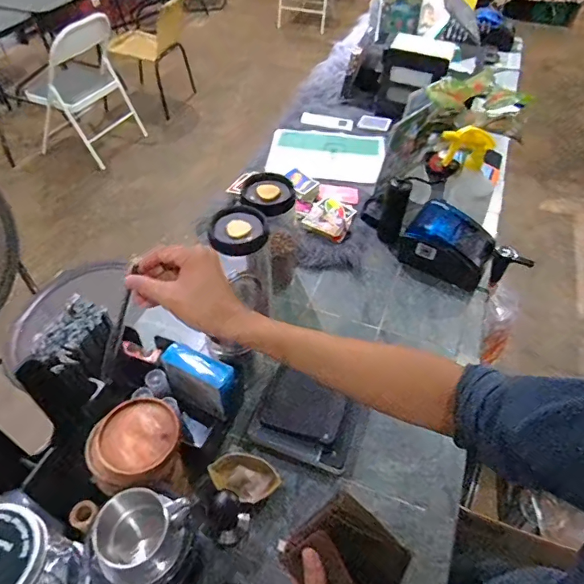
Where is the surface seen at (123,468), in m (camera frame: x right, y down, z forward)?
(-0.194, 0.203, 0.527)

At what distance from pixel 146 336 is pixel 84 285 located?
0.546 meters

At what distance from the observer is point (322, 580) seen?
41.1cm

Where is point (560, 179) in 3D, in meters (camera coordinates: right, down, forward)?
(1.440, -0.606, 2.434)

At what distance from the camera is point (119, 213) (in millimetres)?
2596

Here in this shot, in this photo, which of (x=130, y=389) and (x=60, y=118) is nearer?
(x=130, y=389)

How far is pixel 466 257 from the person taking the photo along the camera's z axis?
2.988 feet

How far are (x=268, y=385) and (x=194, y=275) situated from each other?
0.328 metres

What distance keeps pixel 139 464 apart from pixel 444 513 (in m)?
0.433

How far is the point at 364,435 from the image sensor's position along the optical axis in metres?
0.712

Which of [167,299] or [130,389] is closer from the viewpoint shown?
[167,299]

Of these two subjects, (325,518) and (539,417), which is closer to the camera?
(539,417)

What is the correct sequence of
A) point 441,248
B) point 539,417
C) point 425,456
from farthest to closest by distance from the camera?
point 441,248 → point 425,456 → point 539,417

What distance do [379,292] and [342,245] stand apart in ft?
0.435

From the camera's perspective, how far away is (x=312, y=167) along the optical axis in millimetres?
1250

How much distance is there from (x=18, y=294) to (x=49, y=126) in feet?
4.948

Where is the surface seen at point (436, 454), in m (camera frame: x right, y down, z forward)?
(0.219, 0.245, 0.691)

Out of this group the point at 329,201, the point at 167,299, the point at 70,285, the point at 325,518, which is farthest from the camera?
the point at 70,285

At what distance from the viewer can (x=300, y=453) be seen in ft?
2.327

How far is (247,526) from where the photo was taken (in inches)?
25.57

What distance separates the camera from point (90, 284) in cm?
122.0

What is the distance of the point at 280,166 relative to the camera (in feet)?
4.214

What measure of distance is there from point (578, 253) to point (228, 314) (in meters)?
2.255
